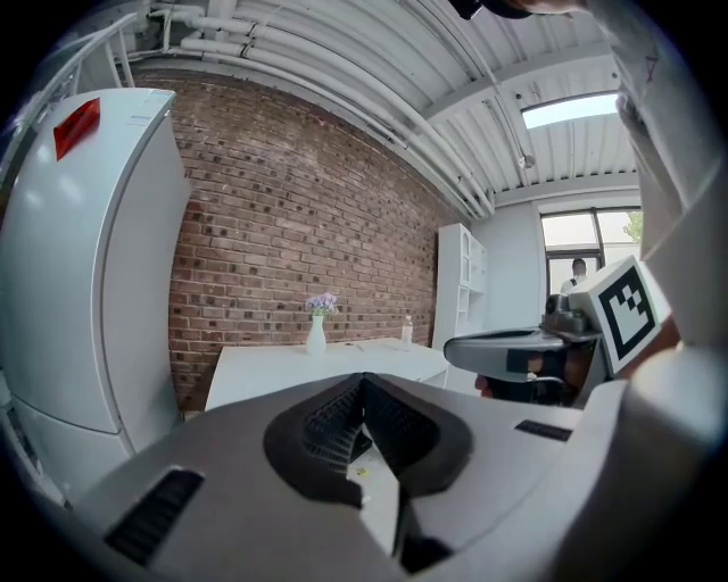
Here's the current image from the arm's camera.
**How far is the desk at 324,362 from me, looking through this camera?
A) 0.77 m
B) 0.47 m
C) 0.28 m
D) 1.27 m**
A

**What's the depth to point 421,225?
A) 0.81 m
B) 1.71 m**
B

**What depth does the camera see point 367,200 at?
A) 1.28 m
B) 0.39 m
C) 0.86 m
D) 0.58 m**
A

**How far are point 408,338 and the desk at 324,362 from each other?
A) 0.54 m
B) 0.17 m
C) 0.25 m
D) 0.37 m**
A

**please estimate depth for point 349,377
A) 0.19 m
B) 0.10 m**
B

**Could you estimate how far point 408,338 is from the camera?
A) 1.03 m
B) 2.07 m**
A

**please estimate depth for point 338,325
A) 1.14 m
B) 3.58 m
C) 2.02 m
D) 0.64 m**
A

